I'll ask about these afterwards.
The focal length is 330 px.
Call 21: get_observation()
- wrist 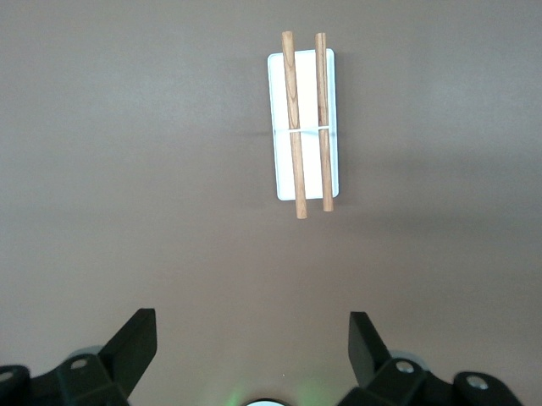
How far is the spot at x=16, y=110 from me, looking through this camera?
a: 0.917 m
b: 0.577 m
b: 0.577 m
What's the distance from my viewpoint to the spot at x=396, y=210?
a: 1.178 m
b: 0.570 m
b: 0.570 m
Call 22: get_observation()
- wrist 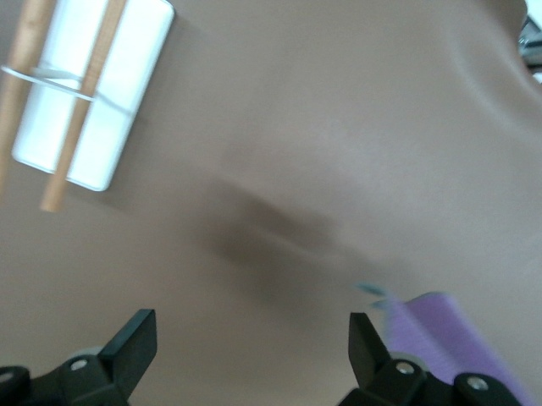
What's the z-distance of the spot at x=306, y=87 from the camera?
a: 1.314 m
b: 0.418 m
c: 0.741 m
b: 0.418 m
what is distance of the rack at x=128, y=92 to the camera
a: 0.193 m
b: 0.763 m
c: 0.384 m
c: 0.384 m
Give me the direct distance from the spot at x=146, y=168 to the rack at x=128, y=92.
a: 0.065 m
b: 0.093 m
b: 0.093 m
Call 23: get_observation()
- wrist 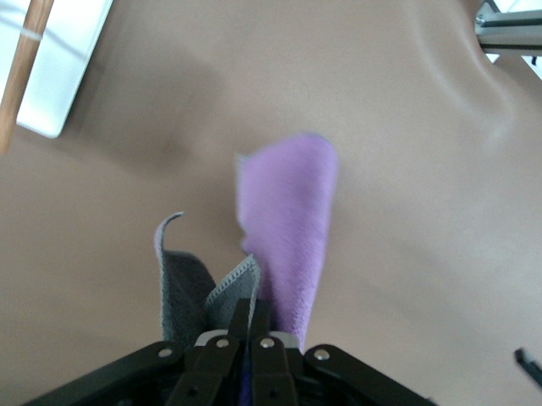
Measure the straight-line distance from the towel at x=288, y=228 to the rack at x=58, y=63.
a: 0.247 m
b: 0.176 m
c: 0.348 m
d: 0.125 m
c: 0.348 m
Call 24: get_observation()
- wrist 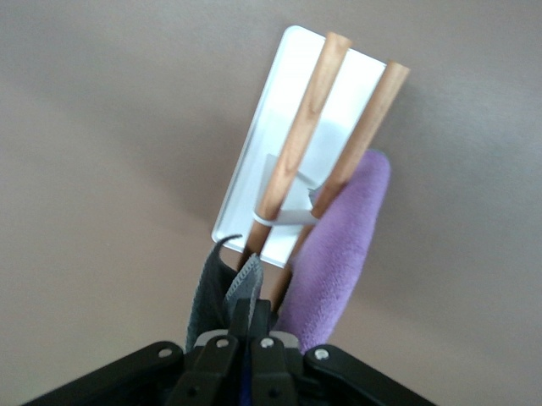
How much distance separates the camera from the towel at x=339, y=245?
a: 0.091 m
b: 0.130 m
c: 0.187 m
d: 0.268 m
c: 0.187 m
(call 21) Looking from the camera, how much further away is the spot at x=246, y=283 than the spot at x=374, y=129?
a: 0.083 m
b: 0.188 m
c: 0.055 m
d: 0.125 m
a: 0.083 m
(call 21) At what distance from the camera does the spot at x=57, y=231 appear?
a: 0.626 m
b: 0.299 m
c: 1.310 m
a: 0.626 m
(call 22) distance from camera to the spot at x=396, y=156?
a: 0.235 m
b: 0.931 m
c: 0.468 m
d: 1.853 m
c: 0.468 m
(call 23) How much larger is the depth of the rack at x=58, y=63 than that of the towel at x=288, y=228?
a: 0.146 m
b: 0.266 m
a: 0.146 m
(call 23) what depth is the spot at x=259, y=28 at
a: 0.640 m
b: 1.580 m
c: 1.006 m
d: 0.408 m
d: 0.408 m
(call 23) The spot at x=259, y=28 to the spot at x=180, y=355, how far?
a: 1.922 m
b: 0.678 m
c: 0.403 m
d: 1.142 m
c: 0.403 m
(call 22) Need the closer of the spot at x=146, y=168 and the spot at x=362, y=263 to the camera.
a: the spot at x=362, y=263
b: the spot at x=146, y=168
b: the spot at x=146, y=168
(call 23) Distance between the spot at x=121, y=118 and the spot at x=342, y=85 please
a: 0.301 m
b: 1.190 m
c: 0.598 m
a: 0.301 m
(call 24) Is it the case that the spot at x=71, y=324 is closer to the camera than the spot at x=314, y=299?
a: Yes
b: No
b: No
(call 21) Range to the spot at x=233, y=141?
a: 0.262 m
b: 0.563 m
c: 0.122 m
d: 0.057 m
b: 0.563 m
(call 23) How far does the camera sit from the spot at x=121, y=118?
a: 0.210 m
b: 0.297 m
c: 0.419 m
c: 0.419 m
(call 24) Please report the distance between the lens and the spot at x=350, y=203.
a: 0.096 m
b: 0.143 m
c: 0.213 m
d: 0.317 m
c: 0.213 m
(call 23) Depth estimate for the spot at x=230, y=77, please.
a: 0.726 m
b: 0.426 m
b: 0.426 m
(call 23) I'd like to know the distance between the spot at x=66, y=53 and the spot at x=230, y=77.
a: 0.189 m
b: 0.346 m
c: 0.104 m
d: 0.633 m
a: 0.189 m
